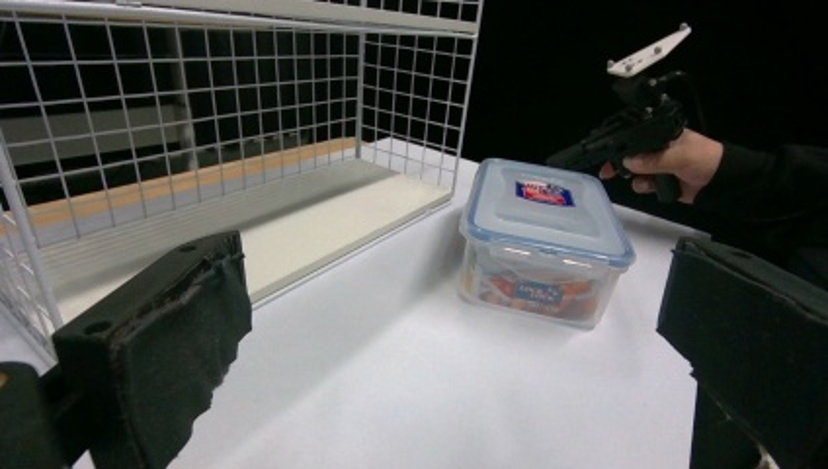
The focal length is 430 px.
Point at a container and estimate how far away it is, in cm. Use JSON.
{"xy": [541, 243], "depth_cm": 29.8}
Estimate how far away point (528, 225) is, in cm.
32.1
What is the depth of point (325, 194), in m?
0.47
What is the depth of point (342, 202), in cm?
45.0
